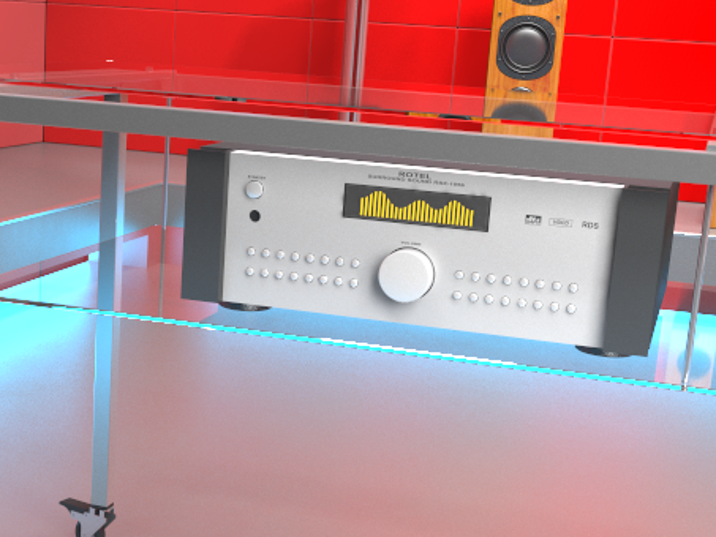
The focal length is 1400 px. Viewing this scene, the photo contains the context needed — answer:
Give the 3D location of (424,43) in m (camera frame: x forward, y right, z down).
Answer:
(4.74, 0.22, -0.74)

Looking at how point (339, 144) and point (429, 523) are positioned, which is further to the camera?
point (429, 523)

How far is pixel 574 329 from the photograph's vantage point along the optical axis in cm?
125

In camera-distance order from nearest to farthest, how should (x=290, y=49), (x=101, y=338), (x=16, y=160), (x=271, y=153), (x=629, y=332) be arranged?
1. (x=629, y=332)
2. (x=271, y=153)
3. (x=101, y=338)
4. (x=16, y=160)
5. (x=290, y=49)

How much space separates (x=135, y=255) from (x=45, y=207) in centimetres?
198

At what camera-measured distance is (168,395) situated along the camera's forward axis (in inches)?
110

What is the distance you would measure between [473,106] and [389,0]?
3494mm

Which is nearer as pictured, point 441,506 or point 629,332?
point 629,332

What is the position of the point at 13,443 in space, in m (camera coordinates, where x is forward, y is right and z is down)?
(2.42, -0.61, 0.31)

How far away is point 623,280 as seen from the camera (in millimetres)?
1217

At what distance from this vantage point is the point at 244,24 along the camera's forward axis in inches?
192

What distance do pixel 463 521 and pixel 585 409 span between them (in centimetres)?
80

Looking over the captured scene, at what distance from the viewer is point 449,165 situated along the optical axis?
131 cm

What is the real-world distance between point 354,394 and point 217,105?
225 centimetres

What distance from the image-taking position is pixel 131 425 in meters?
2.58

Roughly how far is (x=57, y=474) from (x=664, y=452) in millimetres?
1148

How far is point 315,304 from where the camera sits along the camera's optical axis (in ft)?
4.28

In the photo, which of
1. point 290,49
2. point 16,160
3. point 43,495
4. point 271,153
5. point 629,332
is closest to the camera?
point 629,332

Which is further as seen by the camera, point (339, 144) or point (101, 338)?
point (101, 338)

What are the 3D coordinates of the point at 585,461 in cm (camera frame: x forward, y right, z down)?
(258, 42, 36)

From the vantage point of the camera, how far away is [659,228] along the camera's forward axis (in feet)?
3.95

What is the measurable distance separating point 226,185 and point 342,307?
0.16m

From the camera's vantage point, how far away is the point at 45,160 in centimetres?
457
